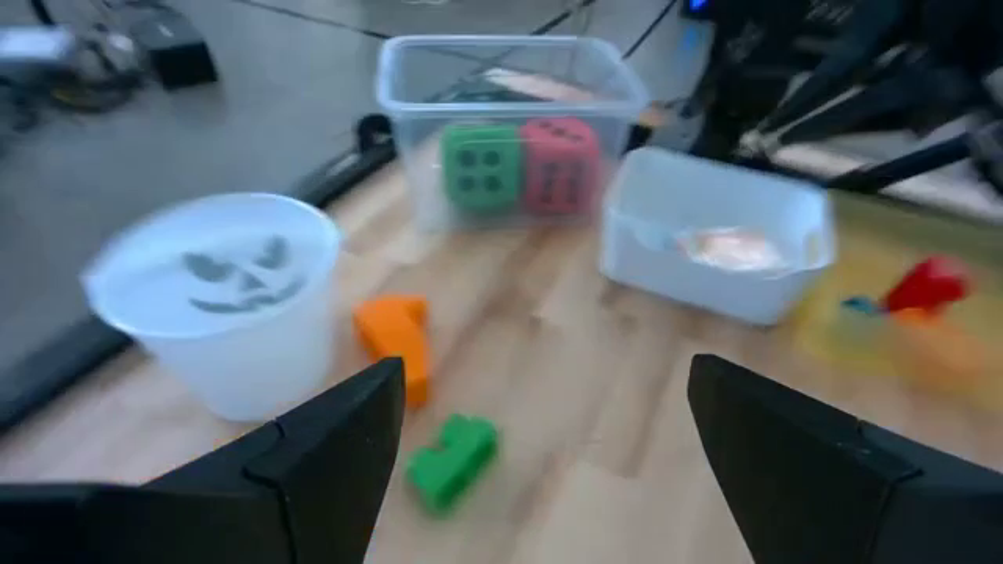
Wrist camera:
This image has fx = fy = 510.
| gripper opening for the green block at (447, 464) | 3.6cm |
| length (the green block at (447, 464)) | 6.5cm |
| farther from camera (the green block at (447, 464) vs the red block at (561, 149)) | The red block |
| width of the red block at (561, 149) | 7.7cm |
